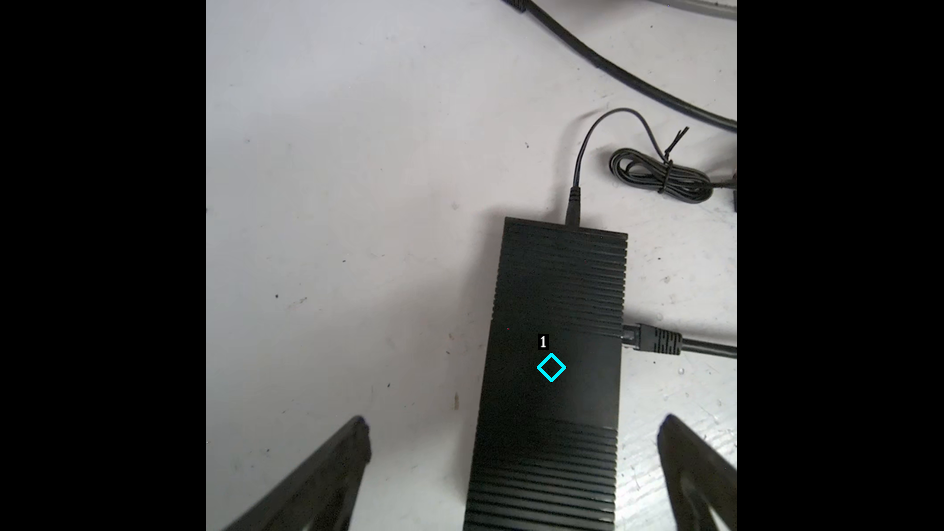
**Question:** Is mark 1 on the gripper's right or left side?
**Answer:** Right.

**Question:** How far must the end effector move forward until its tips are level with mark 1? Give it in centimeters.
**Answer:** 4.4 centimeters.

